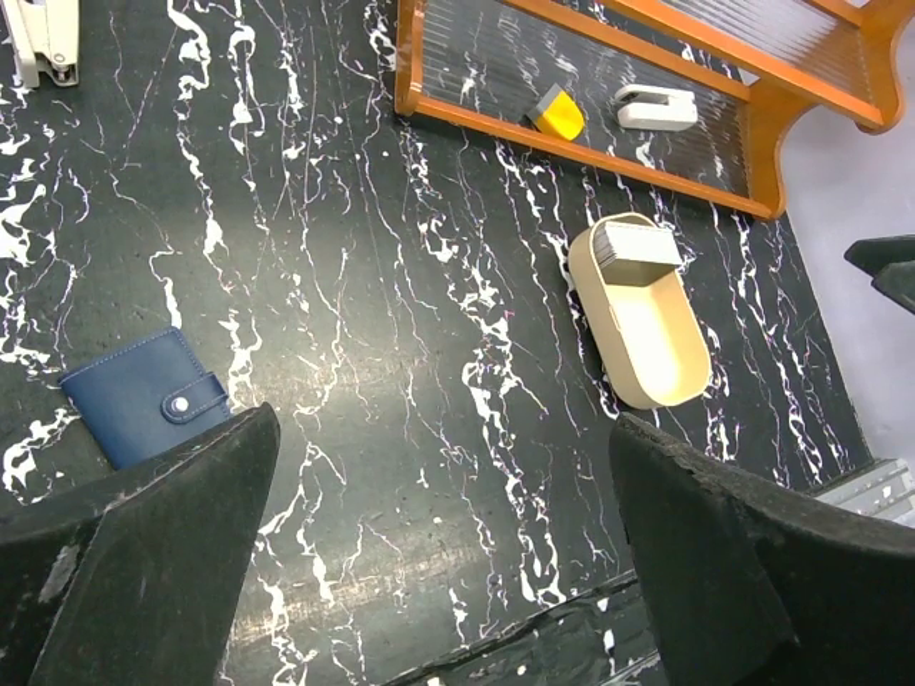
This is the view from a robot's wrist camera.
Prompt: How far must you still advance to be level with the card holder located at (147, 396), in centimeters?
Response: 12.3 cm

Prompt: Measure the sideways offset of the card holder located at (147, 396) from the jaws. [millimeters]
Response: left: 191 mm

